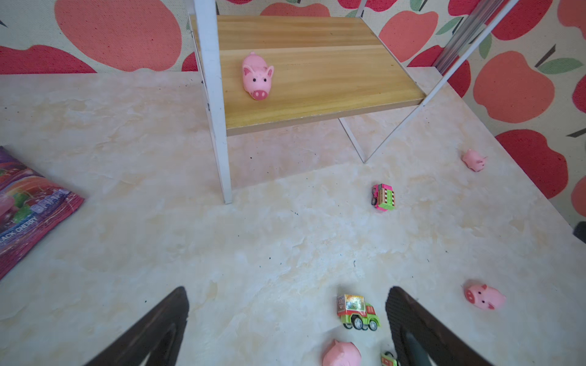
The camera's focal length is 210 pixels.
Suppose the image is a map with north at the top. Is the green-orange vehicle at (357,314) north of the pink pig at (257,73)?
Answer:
no
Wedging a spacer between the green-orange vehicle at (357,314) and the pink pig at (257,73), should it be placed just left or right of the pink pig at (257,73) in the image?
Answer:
right
